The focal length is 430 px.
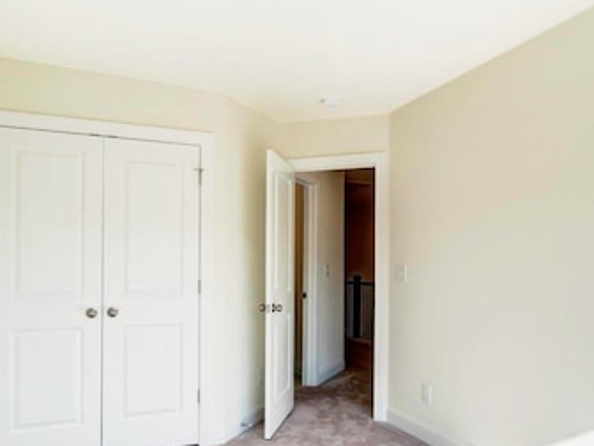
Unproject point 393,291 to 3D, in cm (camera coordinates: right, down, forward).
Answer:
(77, 55, 327)

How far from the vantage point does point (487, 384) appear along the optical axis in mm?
2418

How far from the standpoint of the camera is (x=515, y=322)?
2.28 meters

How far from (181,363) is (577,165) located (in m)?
2.67

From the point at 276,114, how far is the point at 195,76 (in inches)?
31.8

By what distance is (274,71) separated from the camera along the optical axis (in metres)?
2.79

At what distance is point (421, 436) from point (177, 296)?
1984 mm

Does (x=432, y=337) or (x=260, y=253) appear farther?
(x=260, y=253)

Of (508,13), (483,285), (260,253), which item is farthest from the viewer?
(260,253)

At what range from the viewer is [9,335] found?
105 inches

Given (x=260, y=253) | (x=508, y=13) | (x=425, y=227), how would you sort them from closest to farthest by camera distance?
(x=508, y=13), (x=425, y=227), (x=260, y=253)

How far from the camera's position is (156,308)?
2.93m

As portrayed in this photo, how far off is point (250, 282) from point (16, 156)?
1693 millimetres

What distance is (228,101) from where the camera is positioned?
3.23 metres

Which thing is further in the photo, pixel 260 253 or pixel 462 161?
pixel 260 253

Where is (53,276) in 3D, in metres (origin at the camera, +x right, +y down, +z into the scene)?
(-1.50, 0.36, 2.76)

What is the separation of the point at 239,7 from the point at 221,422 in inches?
100

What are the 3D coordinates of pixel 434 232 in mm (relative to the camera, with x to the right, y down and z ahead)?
(972, 81, 2927)

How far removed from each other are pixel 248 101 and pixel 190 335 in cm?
176

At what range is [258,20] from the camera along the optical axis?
7.30 ft

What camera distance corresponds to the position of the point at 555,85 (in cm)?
215

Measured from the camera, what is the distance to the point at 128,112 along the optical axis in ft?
9.81

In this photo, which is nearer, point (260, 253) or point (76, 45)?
point (76, 45)
